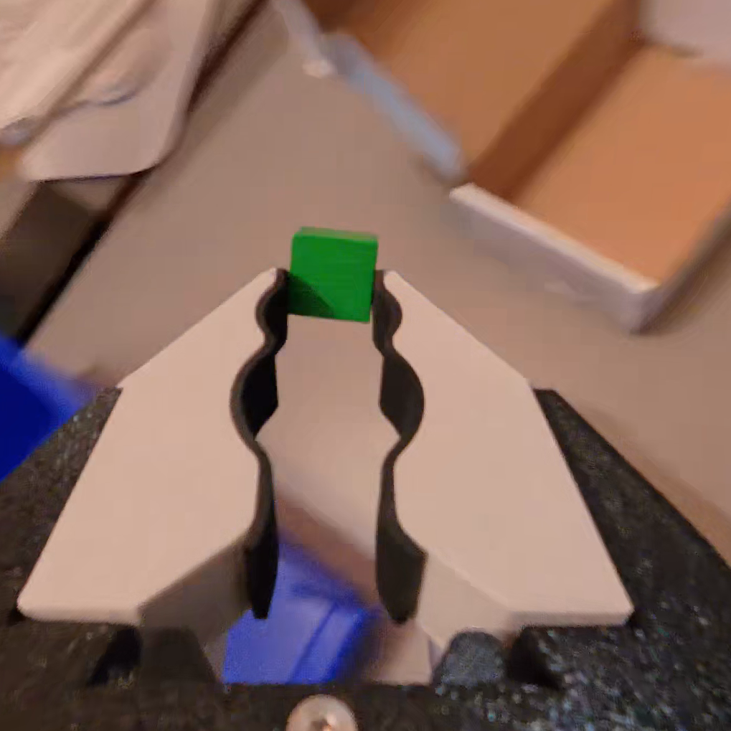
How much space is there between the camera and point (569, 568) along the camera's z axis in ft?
0.235

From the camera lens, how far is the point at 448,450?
0.086m

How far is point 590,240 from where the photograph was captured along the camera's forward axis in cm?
32.0

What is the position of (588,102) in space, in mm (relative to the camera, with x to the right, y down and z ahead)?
(127, -154, 337)

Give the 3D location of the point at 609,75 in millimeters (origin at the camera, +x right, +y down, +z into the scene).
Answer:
(139, -169, 337)

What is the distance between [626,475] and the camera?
0.278ft

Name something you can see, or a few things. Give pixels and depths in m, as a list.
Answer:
- small green cube (332, 275): 0.134 m
- open white mailer box (629, 126): 0.329 m

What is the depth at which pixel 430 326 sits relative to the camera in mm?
113

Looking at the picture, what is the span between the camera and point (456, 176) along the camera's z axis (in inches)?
11.52

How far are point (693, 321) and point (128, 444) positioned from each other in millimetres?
288

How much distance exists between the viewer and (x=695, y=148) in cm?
31.5

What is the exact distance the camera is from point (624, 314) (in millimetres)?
287
